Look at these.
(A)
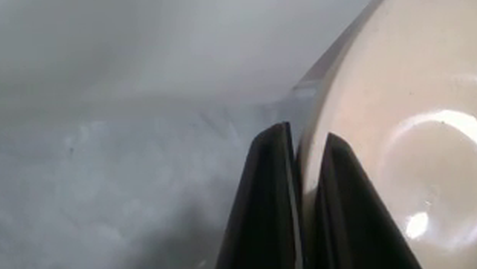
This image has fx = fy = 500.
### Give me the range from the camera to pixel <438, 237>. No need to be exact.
170 millimetres

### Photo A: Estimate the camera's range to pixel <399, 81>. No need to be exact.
156 millimetres

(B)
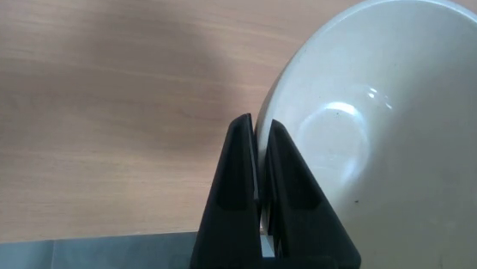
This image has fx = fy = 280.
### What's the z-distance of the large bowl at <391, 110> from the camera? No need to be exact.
163 millimetres

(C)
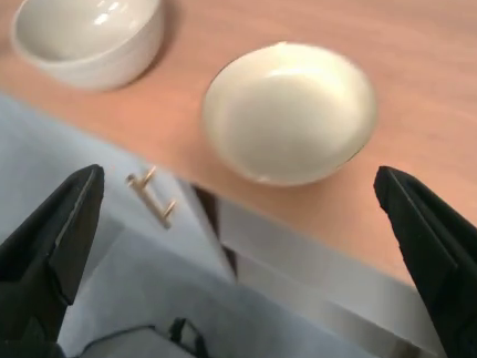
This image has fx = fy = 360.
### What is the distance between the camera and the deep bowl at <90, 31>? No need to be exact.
380 millimetres

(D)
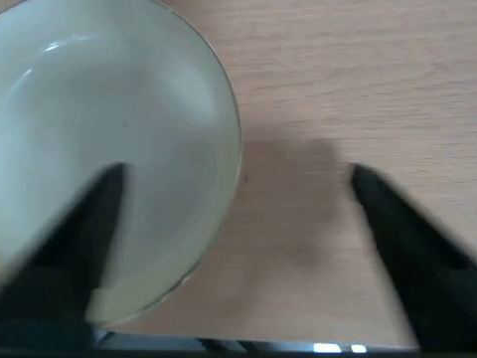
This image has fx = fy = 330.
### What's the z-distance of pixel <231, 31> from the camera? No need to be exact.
138 millimetres

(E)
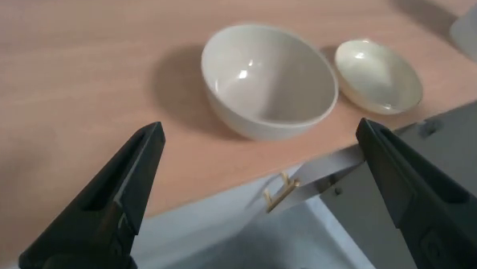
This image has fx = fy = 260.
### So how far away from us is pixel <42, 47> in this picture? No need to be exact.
263 millimetres

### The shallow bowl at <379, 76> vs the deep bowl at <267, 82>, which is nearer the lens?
the deep bowl

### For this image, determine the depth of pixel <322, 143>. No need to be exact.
297 millimetres

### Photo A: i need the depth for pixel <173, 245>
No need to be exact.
726 millimetres

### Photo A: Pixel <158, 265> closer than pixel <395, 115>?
no

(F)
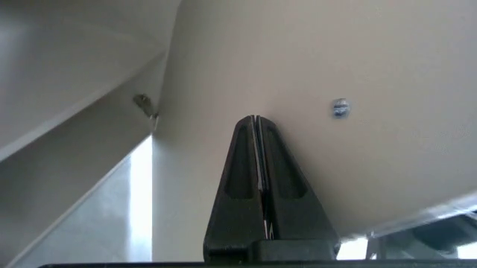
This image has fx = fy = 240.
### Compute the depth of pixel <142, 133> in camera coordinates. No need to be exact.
618 millimetres

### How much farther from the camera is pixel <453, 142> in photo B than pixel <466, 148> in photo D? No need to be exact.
24 millimetres

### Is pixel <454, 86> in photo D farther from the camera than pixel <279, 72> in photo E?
no

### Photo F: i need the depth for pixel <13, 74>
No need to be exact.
331 millimetres

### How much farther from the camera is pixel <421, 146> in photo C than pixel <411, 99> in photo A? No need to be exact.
116 millimetres

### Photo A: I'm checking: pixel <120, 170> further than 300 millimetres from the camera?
yes

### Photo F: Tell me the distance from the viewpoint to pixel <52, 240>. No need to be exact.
562 millimetres

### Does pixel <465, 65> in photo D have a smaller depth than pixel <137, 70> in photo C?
yes

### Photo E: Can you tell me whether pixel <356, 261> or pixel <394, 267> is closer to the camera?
pixel <394, 267>

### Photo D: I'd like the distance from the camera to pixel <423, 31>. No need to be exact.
135 millimetres

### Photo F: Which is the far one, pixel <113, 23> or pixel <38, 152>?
pixel <38, 152>

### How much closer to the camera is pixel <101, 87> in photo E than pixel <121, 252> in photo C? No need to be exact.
853 millimetres

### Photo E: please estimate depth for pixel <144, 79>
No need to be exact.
269 millimetres

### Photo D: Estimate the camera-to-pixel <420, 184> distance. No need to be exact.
131 millimetres

